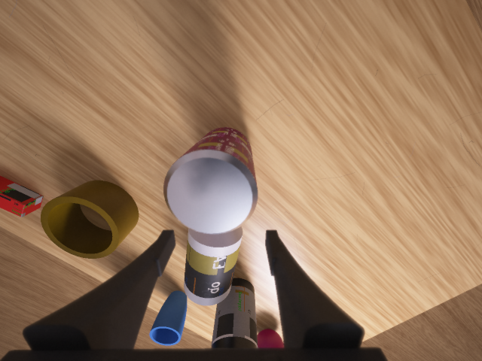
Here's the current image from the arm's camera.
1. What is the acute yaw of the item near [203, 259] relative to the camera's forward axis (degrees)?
8°
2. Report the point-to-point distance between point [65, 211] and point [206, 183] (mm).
249mm
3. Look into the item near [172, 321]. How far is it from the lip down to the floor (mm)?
60mm
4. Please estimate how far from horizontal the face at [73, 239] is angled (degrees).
90°
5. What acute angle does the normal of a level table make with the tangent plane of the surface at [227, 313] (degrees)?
0°
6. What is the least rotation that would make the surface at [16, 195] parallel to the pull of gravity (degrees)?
1°
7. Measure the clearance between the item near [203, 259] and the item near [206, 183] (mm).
13mm
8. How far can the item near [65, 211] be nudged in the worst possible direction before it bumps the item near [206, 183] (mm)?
116mm
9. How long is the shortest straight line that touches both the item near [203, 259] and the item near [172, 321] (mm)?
68mm
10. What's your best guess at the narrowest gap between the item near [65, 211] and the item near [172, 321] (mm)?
131mm
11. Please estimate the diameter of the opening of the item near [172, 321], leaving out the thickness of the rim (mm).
40mm
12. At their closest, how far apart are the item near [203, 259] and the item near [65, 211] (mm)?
82mm
